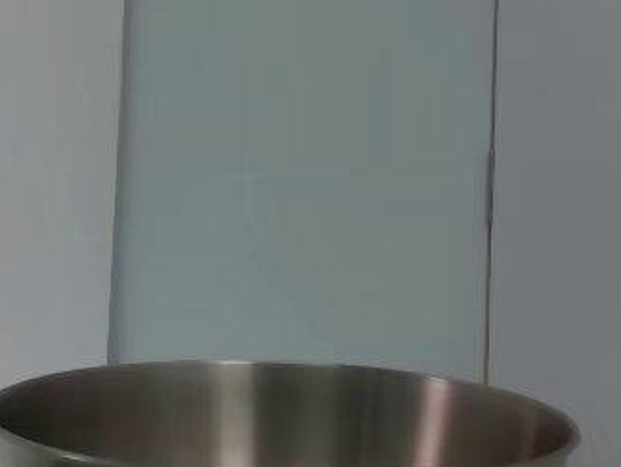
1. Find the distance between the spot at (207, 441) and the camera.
0.545 metres
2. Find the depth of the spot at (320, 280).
0.851 metres
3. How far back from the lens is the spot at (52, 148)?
0.978 metres
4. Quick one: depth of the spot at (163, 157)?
0.988 metres
